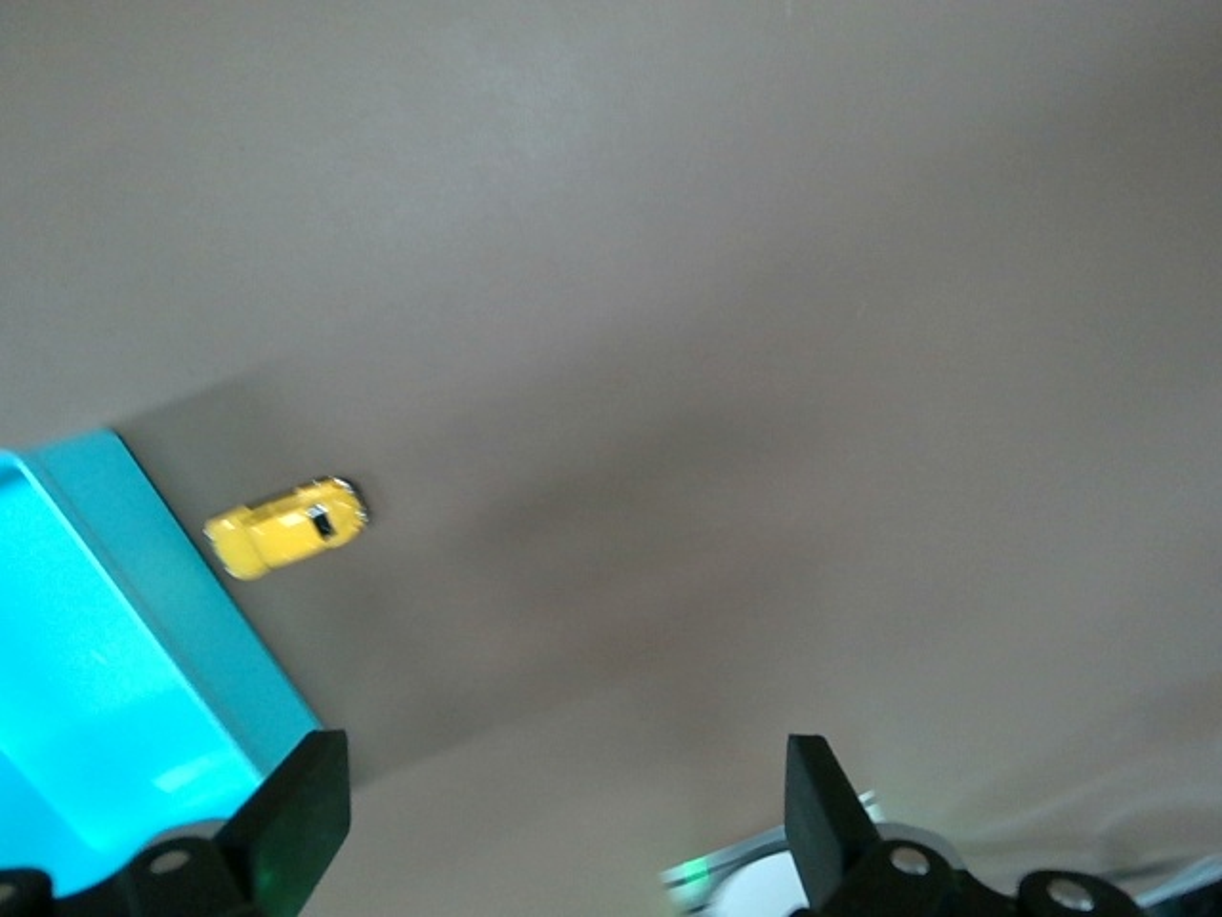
the car at 281,530 span:
105 mm
breadth of the car at 281,530:
48 mm
lens-to-car at 281,530 distance:
502 mm
